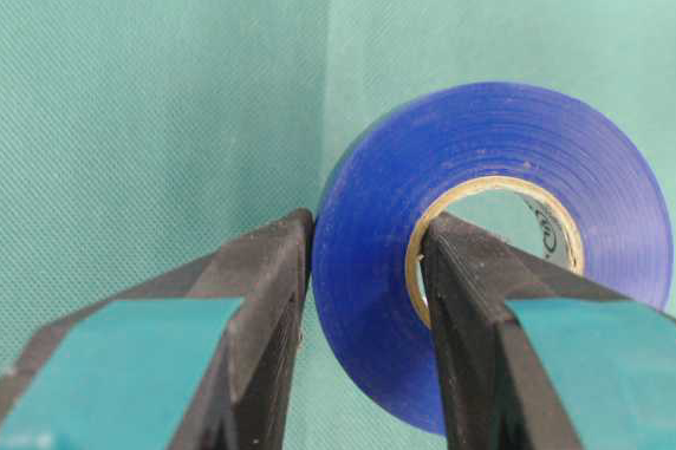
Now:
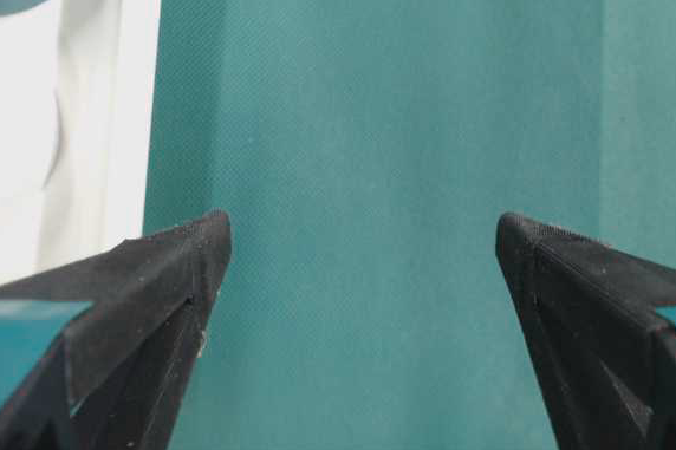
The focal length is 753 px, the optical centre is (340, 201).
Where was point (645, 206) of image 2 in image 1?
hidden
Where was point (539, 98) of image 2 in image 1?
[257, 68]
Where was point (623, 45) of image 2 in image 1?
[354, 9]
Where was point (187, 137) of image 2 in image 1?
out of view
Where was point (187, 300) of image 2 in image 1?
on the gripper
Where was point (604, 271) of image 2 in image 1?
on the gripper
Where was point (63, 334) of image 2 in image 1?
on the gripper
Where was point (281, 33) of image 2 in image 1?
out of view
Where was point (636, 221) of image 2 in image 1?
hidden
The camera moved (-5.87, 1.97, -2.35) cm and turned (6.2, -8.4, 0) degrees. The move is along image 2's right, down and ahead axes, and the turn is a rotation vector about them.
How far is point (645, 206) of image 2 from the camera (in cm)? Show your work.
Same point in image 1: hidden, so can't triangulate
Estimated depth ≈ 25.1 cm
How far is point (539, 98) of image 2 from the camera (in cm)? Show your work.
Same point in image 1: (257, 68)
Lens distortion: small
Without the rotation = (257, 68) rotated by (-6.2, 8.4, 0) degrees = (368, 151)
Parallax in x = 368 - 539 = -171 px
Pixels from centre = 368 - 340 = 28 px
Depth = (focal length · move right - pixels from centre · move ahead) / parallax = (753 · (-5.87) - 28 · (-2.35)) / (-171) = (-4420.11 - (-65.8)) / (-171) = -4354.31 / (-171) = 25.5 cm
